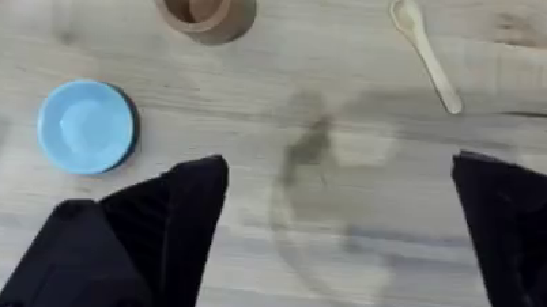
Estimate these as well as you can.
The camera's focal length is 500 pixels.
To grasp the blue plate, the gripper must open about 0.083 m.
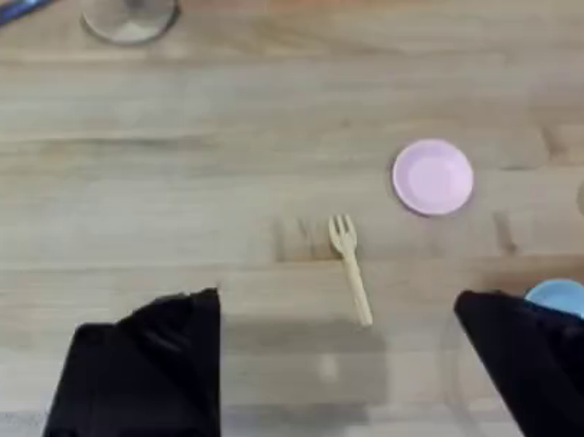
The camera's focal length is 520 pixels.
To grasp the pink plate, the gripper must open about 0.081 m.
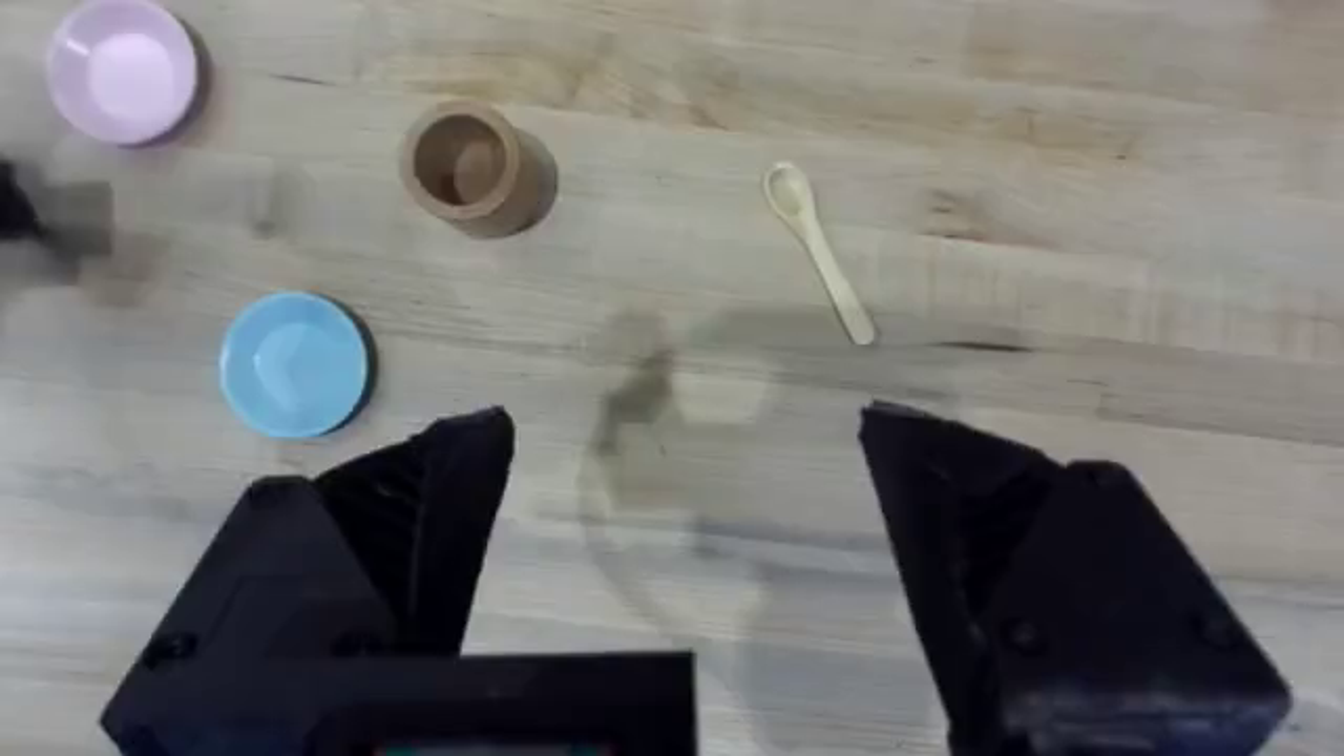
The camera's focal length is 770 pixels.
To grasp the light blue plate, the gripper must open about 0.083 m.
